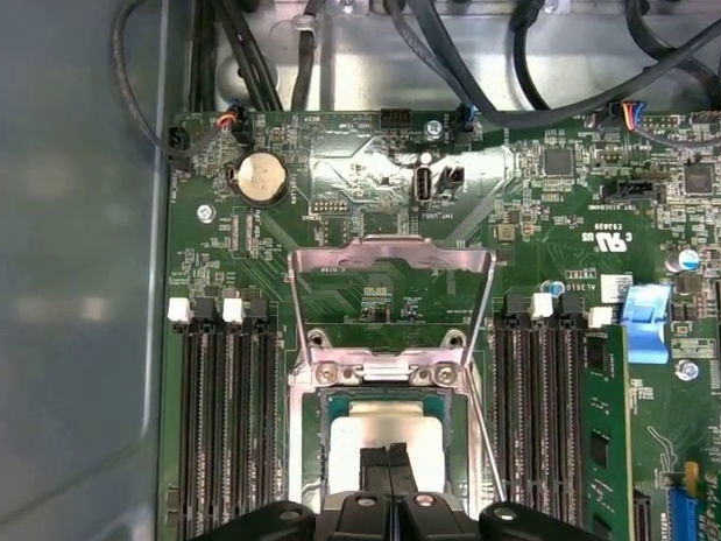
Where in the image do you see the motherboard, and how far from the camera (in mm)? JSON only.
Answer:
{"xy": [373, 188], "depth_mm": 192}

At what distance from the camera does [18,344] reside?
0.373 ft

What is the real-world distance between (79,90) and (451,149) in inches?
5.30

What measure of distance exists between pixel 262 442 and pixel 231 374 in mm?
29

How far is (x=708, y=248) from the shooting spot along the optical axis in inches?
7.38

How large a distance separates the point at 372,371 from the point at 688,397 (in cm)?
12.7

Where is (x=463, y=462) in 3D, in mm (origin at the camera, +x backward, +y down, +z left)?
(-179, 75, -40)

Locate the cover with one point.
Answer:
[393,252]

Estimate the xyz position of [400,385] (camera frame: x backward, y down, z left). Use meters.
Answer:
(-0.180, 0.045, -0.015)

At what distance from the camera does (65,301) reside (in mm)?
132

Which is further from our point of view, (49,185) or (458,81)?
(458,81)

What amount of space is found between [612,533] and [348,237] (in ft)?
0.47

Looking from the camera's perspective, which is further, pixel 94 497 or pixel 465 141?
pixel 465 141

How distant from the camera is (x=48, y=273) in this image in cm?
12.5

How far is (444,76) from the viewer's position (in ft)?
0.50

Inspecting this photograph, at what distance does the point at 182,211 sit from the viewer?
192 mm

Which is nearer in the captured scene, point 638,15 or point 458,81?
point 458,81

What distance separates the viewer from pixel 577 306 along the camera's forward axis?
0.549 feet

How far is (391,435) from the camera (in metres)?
0.17
